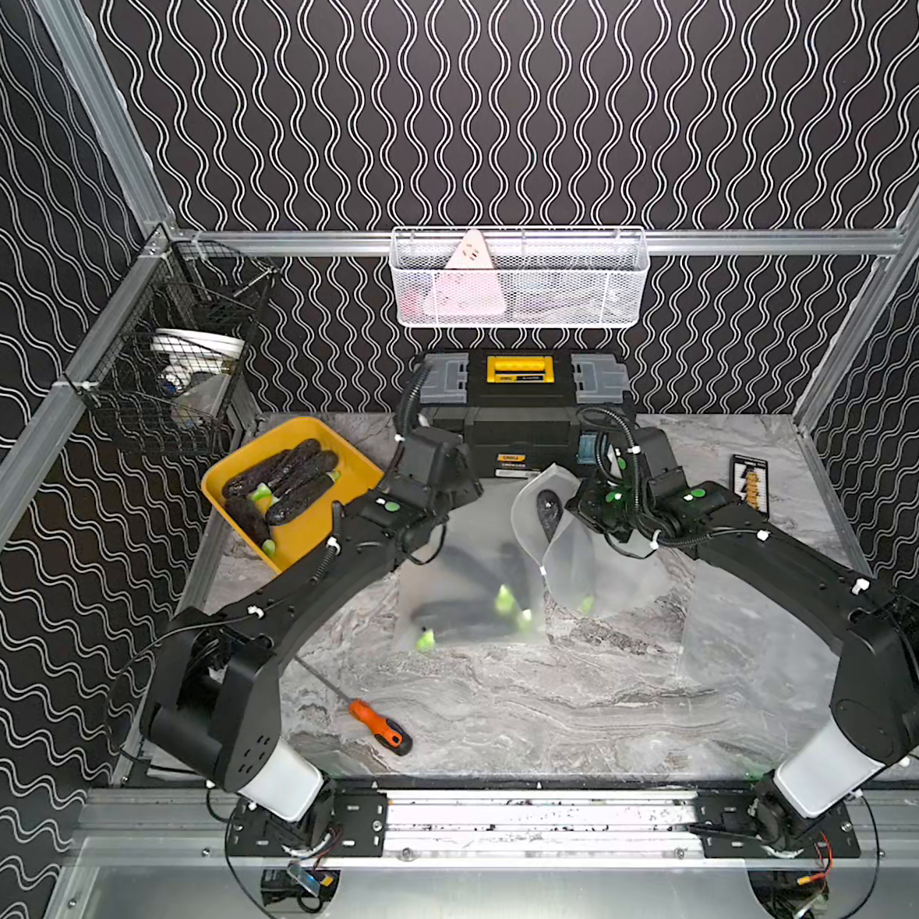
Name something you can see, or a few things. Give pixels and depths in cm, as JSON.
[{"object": "black wire corner basket", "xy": [169, 363], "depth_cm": 88.5}, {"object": "aluminium base rail", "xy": [119, 828], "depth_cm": 77.3}, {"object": "white tape roll in basket", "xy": [184, 351], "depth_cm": 80.5}, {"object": "pink triangular card", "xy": [469, 285], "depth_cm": 88.3}, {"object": "orange handled screwdriver", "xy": [387, 732], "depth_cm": 81.0}]
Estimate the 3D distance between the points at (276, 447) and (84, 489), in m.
0.37
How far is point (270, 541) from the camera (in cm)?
100.7
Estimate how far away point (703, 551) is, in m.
0.60
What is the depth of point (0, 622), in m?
0.64
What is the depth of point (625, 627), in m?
0.94
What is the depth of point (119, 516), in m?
0.85
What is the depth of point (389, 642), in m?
0.91
